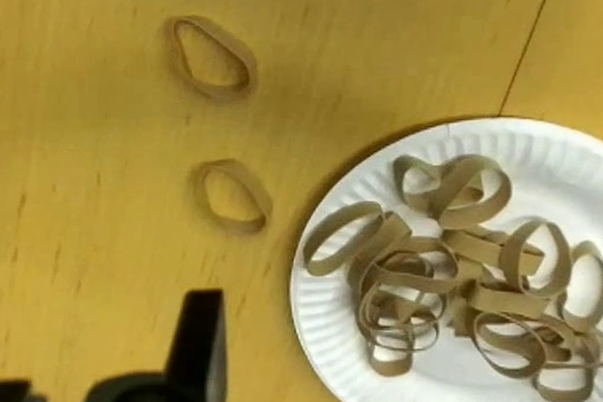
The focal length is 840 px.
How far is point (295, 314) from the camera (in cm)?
50.9
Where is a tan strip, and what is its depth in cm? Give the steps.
Position in the image: (239, 89)
Endpoints: (166, 26), (252, 91)
Apparent size = √((252 - 166)² + (91 - 26)²) = 108 px
Real size ≈ 5.5 cm
Distance = focal length × real size / apparent size = 840 × 5.5 / 108 = 42.8 cm
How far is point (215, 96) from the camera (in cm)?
45.0
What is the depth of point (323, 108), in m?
0.446
